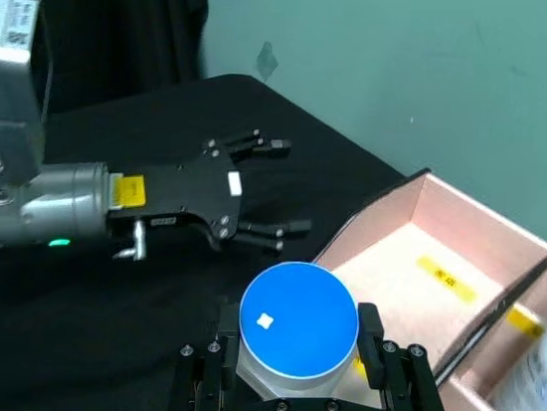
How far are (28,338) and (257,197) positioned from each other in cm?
28.4

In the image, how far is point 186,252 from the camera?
43.1cm

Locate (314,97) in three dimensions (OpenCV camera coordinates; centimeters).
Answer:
(7.0, -18.5, 66.1)

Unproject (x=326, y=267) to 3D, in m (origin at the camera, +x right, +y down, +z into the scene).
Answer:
(0.040, 0.047, 0.298)

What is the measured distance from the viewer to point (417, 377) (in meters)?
0.13

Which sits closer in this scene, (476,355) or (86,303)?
(476,355)

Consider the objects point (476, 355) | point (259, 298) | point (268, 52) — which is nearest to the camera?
point (259, 298)

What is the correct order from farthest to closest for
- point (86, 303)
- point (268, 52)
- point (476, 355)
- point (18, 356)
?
1. point (268, 52)
2. point (86, 303)
3. point (18, 356)
4. point (476, 355)

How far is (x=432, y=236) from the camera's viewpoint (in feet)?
1.11

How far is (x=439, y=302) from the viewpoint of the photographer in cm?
29.0

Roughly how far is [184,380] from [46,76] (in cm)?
16.2

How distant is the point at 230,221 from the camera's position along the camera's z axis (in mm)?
287

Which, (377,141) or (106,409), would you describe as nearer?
(106,409)

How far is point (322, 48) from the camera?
1.968ft

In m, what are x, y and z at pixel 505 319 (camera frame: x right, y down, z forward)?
(0.149, 0.073, 0.249)

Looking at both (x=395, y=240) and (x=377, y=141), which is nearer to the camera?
(x=395, y=240)

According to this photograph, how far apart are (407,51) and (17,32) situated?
0.44 m

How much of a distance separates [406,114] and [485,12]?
6.16 inches

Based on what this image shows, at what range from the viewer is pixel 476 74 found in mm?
417

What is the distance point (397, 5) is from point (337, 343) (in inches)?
17.81

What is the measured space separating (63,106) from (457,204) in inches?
33.62

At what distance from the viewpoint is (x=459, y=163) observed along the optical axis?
0.48 m

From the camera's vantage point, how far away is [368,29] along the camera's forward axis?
0.52m
